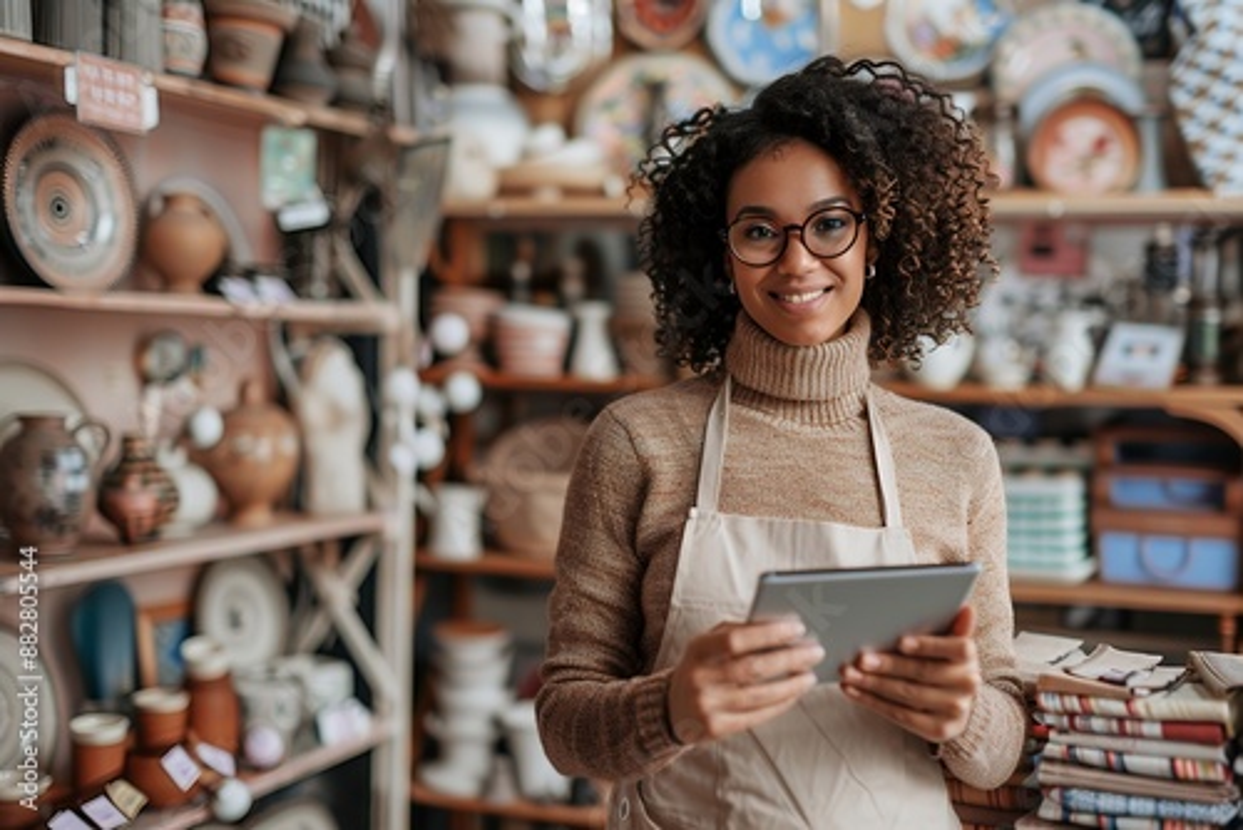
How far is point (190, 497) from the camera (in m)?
2.06
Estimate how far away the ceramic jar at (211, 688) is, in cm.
204.5
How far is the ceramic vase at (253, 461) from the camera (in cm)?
216.4
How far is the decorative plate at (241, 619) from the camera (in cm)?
232.2
